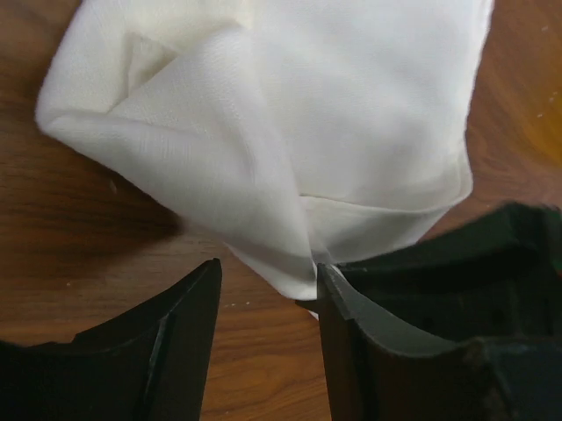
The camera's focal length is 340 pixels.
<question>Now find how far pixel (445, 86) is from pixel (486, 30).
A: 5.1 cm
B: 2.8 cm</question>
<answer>A</answer>
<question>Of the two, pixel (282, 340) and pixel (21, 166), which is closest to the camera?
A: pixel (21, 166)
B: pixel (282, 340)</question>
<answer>A</answer>
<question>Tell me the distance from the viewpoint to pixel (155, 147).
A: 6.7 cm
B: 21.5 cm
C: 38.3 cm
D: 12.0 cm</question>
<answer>D</answer>
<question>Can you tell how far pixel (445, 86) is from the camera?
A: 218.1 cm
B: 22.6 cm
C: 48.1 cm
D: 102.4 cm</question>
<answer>B</answer>
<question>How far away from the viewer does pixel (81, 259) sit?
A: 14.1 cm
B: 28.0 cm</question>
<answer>A</answer>
